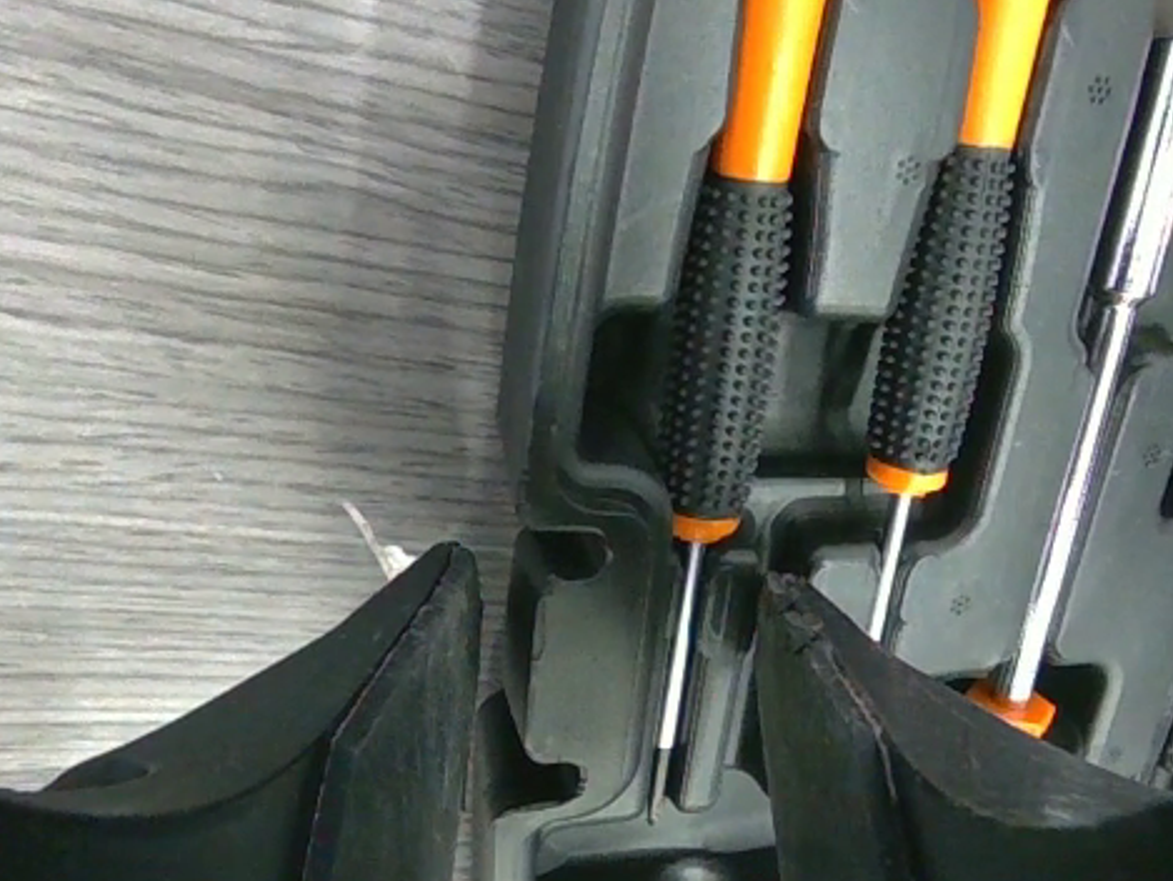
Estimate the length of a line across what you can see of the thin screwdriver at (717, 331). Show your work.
Actual size ~ 1.4 cm
Endpoints: (670, 324), (779, 341)
Apparent size = sqrt((779 - 670)**2 + (341 - 324)**2) = 110 px
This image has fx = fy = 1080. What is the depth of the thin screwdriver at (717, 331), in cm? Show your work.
Depth = focal length * actual size / apparent size = 1080 * 1.4 / 110 = 13.7 cm
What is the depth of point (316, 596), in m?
0.154
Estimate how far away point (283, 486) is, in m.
0.147
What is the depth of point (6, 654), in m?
0.143
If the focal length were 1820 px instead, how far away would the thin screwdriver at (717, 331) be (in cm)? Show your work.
Depth = focal length * actual size / apparent size = 1820 * 1.4 / 110 = 23.2 cm
